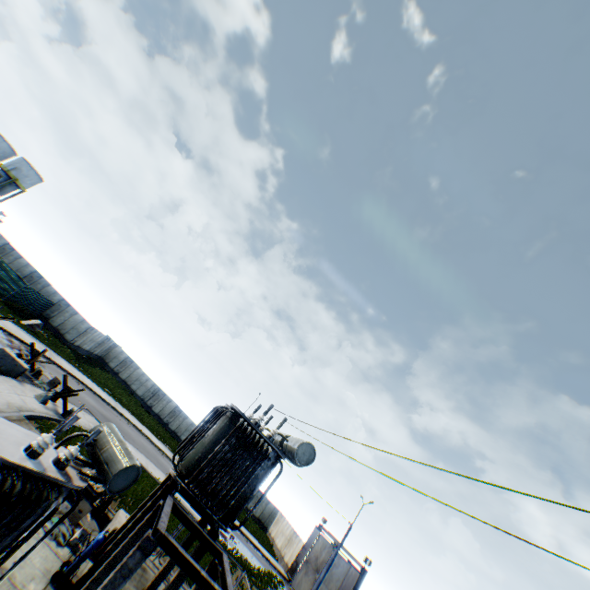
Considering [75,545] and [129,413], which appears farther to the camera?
[129,413]

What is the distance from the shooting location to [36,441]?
620 centimetres

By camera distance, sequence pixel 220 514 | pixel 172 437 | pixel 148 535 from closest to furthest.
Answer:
pixel 148 535, pixel 220 514, pixel 172 437

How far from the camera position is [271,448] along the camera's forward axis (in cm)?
1069

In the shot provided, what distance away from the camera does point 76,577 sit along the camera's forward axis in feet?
29.9

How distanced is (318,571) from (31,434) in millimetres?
35407

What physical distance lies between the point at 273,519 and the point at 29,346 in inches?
1621

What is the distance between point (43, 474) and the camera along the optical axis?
5.94m

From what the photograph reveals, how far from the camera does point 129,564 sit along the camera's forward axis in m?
5.83

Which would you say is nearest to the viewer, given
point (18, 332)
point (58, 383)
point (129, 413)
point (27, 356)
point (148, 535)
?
point (148, 535)

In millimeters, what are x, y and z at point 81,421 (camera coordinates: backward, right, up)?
(-19766, -14299, -8493)

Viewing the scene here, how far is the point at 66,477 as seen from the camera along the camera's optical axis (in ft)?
21.2

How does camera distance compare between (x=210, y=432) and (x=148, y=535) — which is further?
(x=210, y=432)

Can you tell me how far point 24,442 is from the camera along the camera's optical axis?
6223mm

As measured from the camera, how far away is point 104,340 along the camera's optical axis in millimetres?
42188

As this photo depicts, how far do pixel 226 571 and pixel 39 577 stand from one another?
18.0ft

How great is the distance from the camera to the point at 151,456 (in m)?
27.7

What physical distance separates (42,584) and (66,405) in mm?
12776

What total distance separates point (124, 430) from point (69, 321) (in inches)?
652

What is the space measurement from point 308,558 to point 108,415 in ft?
87.6

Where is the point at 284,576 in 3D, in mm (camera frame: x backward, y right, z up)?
(-32219, -1158, -30759)

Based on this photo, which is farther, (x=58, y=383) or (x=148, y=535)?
(x=58, y=383)

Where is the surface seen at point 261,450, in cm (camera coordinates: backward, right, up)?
(-1057, -121, -557)
